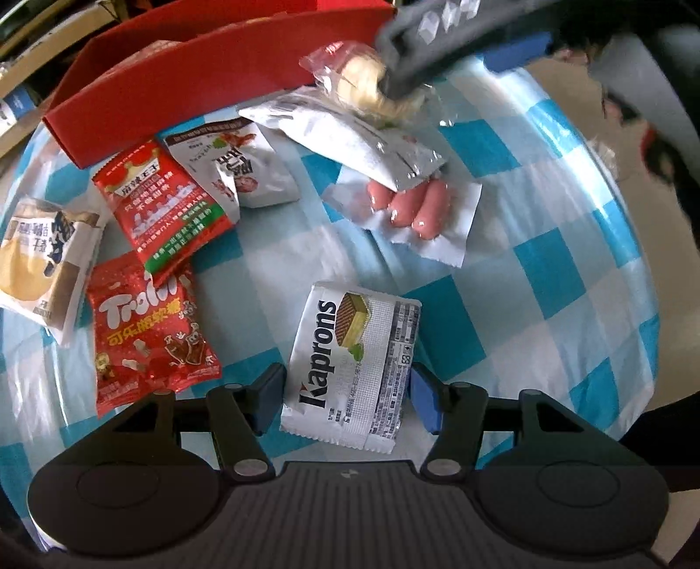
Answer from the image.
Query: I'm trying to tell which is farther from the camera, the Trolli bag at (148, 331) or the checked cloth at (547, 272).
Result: The checked cloth
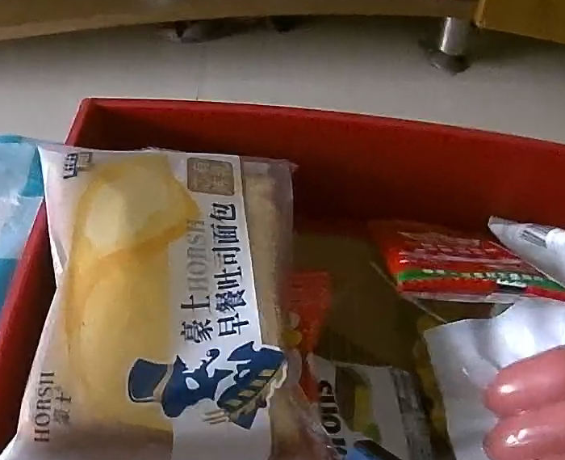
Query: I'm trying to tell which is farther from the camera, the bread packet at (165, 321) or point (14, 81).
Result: Point (14, 81)
